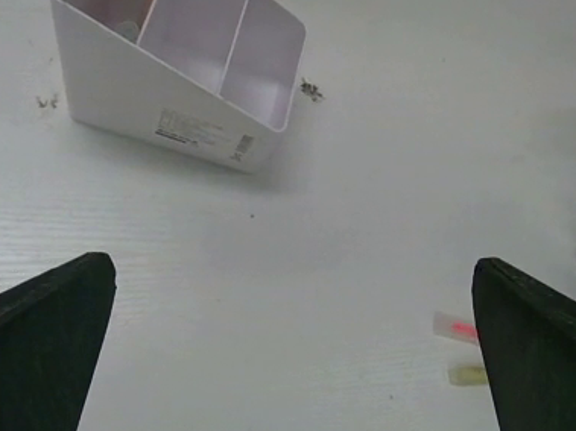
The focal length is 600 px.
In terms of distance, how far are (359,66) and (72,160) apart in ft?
0.806

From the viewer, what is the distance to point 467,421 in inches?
16.50

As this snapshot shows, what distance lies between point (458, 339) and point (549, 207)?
157 mm

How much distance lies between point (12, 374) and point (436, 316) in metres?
0.376

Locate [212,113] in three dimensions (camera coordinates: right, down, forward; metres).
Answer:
(-0.047, -0.064, 0.368)

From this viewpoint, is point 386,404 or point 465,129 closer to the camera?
point 386,404

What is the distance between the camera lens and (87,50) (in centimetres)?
33.5

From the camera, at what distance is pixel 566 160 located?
0.530m

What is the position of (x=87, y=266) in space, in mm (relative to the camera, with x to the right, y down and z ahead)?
(-45, 11, 137)

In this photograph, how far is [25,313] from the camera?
0.107 m

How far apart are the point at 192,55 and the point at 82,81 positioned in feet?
0.362

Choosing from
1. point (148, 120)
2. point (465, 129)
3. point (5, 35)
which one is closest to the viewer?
point (148, 120)

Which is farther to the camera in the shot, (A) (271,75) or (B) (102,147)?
(A) (271,75)

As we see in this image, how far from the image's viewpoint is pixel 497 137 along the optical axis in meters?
0.518

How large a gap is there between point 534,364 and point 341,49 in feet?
1.419

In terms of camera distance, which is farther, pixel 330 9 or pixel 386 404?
pixel 330 9

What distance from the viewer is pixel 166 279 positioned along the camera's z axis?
39.8cm

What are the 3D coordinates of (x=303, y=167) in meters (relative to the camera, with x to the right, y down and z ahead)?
(0.012, -0.037, 0.455)

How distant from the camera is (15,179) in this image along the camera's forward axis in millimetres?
393

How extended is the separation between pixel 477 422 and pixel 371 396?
8.3cm

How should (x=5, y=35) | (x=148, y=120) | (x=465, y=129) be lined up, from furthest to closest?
(x=465, y=129) > (x=5, y=35) > (x=148, y=120)

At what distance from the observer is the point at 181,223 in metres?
0.414

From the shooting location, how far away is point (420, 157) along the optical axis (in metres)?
0.488
